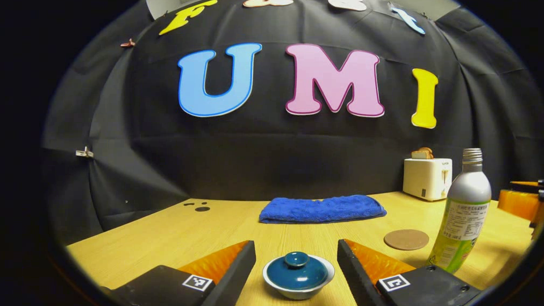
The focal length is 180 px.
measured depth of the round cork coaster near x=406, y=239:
21.2 cm
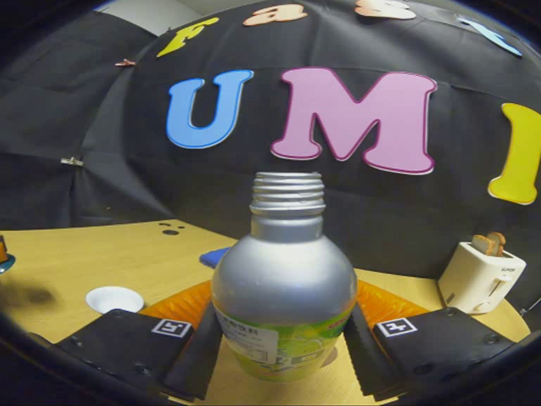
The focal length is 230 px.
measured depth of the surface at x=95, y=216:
76.9 cm
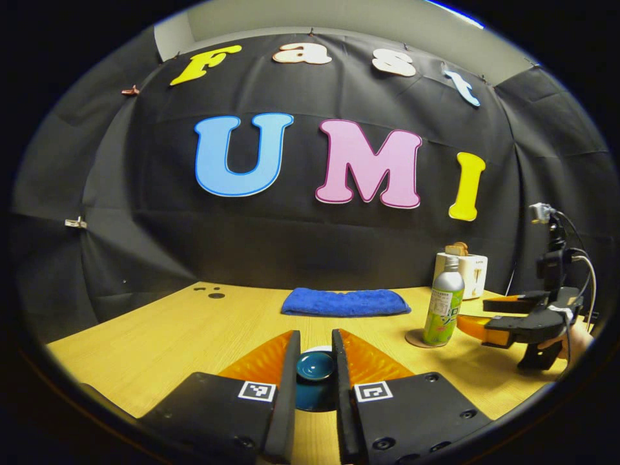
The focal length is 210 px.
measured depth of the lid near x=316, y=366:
10.8 cm
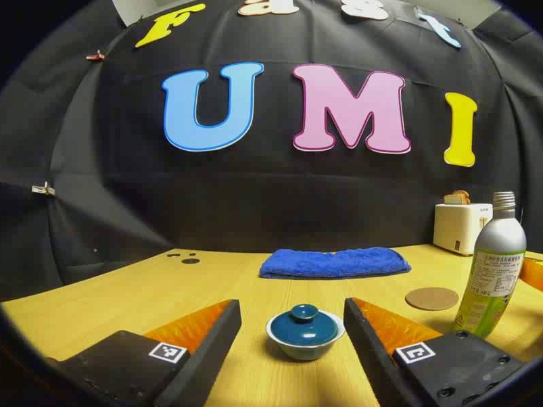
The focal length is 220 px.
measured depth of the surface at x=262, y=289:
39.7 cm
